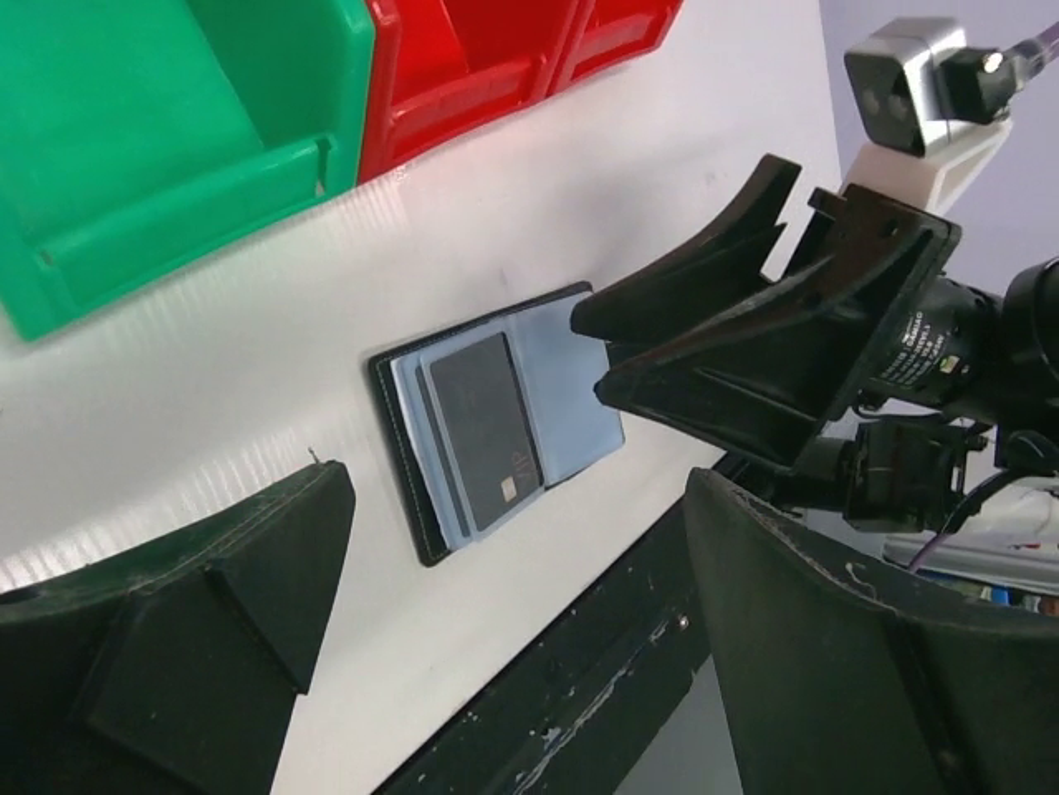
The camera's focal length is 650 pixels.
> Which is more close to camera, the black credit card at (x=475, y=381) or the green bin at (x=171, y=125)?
the green bin
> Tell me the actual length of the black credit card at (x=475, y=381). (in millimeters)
about 84 millimetres
